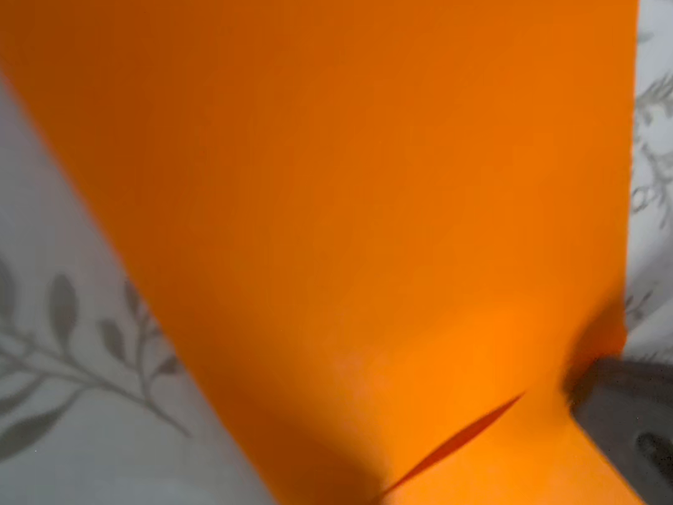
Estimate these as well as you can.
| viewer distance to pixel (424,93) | 0.068 meters |
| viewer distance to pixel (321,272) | 0.070 meters |
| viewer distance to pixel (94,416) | 0.067 meters |
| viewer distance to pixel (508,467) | 0.106 meters |
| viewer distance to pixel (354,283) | 0.073 meters |
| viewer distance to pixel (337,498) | 0.086 meters |
